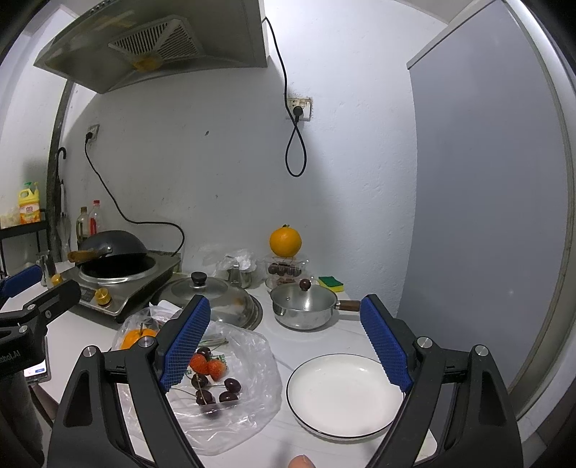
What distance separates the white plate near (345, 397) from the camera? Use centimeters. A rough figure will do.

27 cm

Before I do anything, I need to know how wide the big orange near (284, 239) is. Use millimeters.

92 mm

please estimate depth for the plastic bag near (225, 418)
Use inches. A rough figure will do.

9 in

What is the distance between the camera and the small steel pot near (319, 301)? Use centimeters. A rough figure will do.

55 cm

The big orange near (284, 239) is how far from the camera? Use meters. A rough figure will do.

0.63 m

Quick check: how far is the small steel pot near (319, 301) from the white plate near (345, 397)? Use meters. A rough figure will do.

0.29 m

